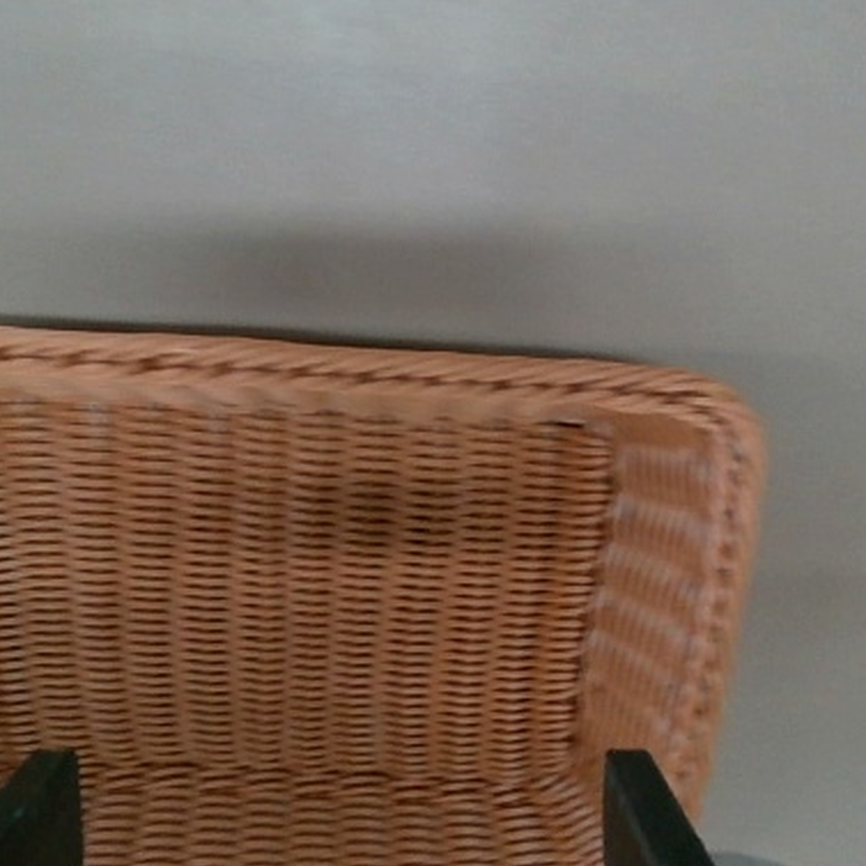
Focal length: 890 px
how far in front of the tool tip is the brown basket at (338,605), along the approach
20.3 centimeters

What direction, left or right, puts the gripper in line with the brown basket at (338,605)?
left

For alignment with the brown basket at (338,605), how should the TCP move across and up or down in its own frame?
1.5 centimeters left / 2.7 centimeters down

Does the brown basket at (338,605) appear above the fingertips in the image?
yes

